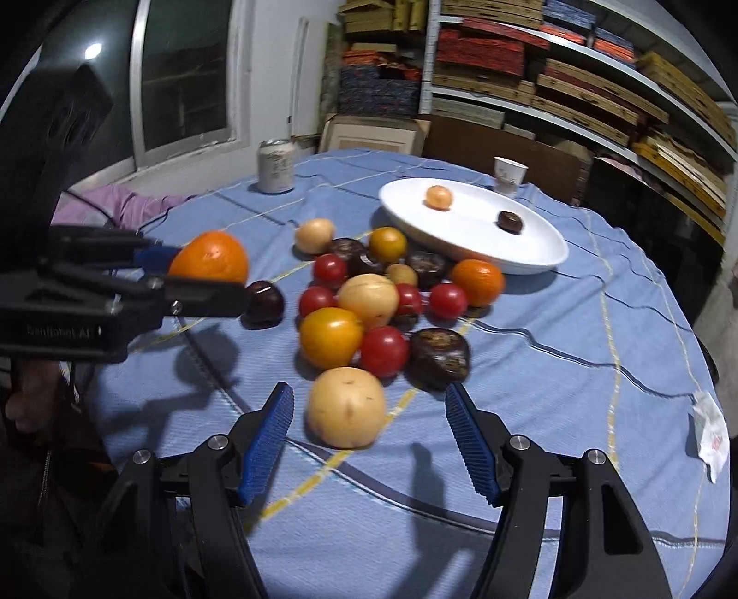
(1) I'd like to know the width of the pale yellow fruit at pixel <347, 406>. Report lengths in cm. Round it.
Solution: 4 centimetres
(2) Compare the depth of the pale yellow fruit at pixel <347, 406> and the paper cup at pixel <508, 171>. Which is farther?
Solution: the paper cup
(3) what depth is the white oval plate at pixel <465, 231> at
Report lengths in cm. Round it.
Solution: 34 centimetres
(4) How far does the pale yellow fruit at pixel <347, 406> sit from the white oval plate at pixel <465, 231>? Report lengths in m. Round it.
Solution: 0.29 metres
